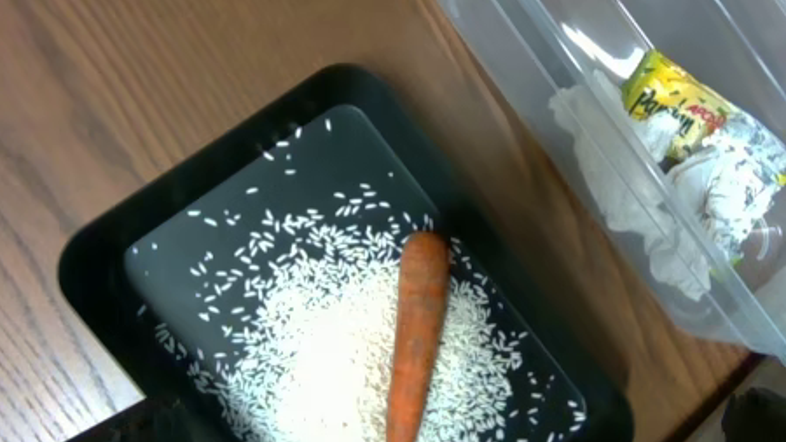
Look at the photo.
Looking at the image, how far left or right of the fingertips is the carrot located at 421,301? Answer: left by 0.018 m
Is the carrot located at 421,301 still farther away than 0.31 m along the line the tool tip is pointing? Answer yes or no. Answer: no
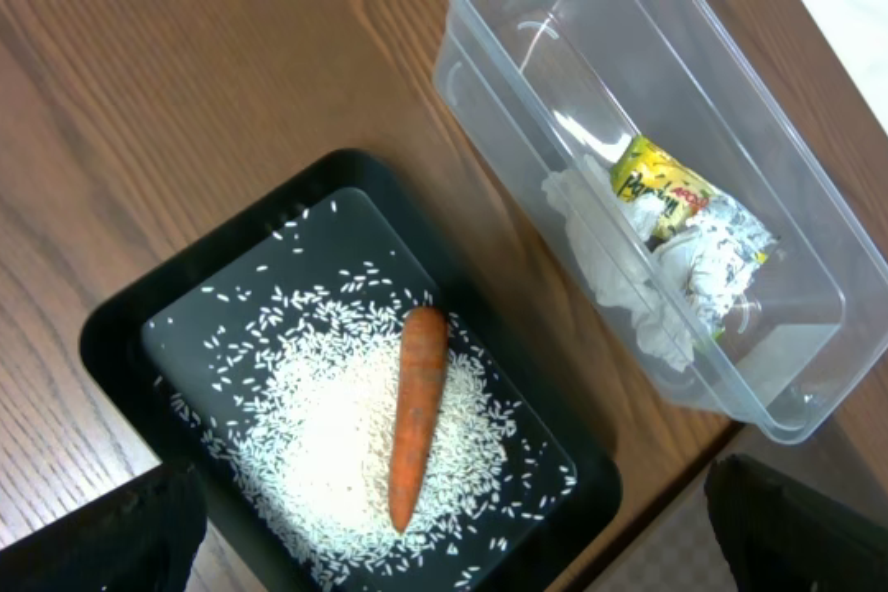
Looking at the image, how far left or right of the fingertips is the black tray located at 122,342? Answer: left by 0.184 m
Is the black tray located at 122,342 still farther away than 0.4 m along the line the tool tip is pointing? Answer yes or no. Answer: no
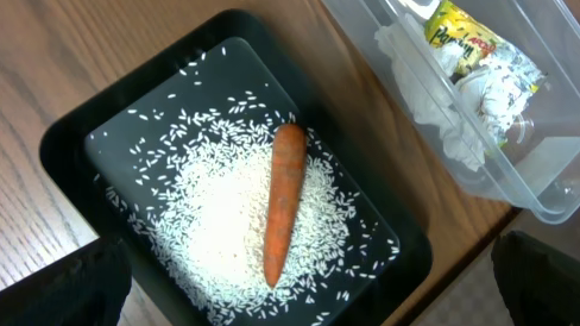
Looking at the image, how far left or right of the fingertips is the carrot located at 289,145? Answer: left by 0.015 m
Is the carrot located at 289,145 still farther away than 0.1 m along the line the tool tip is pointing? Answer yes or no. Answer: yes
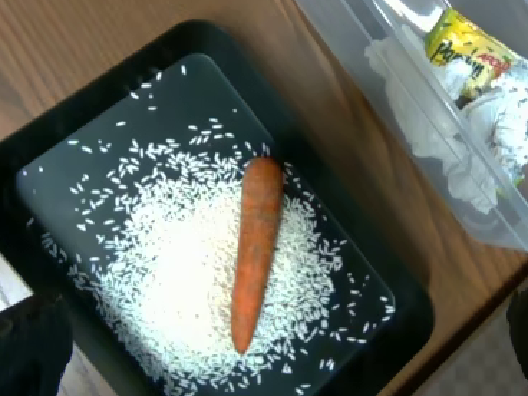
Looking at the image, how far left or right of the fingertips is the black tray located at 2,184? Answer: left by 0.181 m
Is the black tray located at 2,184 still farther away than 0.4 m along the line the tool tip is pointing? Answer yes or no. Answer: no
